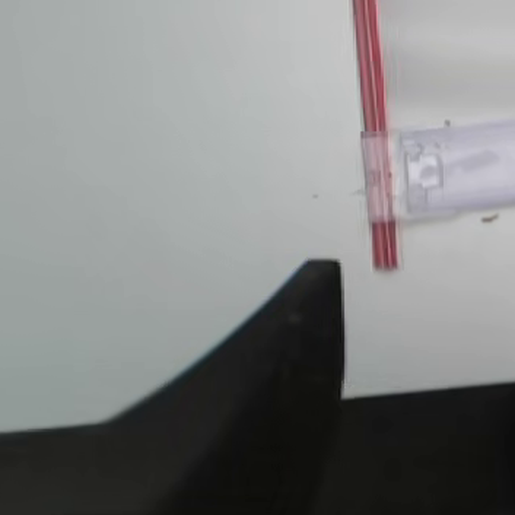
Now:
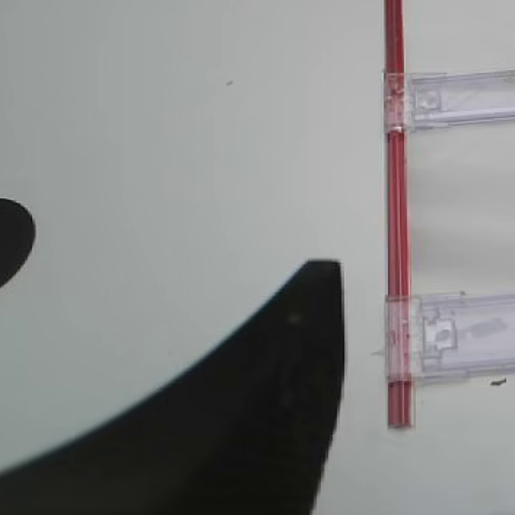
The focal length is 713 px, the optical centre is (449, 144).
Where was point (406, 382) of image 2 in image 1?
[390, 223]
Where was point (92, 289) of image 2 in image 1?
[26, 132]
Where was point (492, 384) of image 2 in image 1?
[483, 220]
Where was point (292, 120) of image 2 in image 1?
out of view
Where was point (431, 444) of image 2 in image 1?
[420, 284]
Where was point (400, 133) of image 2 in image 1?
out of view
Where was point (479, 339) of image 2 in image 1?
[467, 173]
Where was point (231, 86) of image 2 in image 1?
out of view
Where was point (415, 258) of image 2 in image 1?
[391, 84]
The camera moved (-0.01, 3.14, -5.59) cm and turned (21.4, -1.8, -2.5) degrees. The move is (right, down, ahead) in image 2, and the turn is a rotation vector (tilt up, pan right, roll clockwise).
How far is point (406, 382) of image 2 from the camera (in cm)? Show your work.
Match in image 1: (390, 223)
Lens distortion: small
Without the rotation = (390, 223) rotated by (-21.4, 1.8, 2.5) degrees = (397, 515)
Shift in y = 515 − 382 = 133 px
Pixels from centre = 515 − 144 = 371 px
Depth = (focal length × move down − pixels from centre × move ahead) ÷ shift = (713 × 3.14 − 371 × (-5.59)) ÷ 133 = (2238.82 − (-2073.89)) ÷ 133 = 4312.71 ÷ 133 = 32.4 cm
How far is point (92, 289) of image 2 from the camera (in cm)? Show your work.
Match in image 1: (26, 132)
Lens distortion: small
Without the rotation = (26, 132) rotated by (-21.4, 1.8, 2.5) degrees = (26, 388)
Shift in y = 388 − 289 = 99 px
Pixels from centre = 388 − 144 = 244 px
Depth = (focal length × move down − pixels from centre × move ahead) ÷ shift = (713 × 3.14 − 244 × (-5.59)) ÷ 99 = (2238.82 − (-1363.96)) ÷ 99 = 3602.78 ÷ 99 = 36.4 cm
